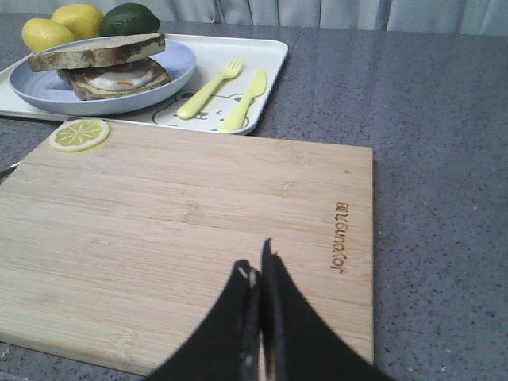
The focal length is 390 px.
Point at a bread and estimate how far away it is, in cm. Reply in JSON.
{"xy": [119, 49], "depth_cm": 42.2}
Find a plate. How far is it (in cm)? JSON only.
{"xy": [41, 89], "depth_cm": 49.1}
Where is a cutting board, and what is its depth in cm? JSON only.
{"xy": [124, 232], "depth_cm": 30.3}
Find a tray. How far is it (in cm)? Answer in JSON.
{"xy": [265, 55], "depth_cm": 58.4}
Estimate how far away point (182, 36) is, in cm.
63.2
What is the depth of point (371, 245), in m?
0.284
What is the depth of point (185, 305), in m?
0.252
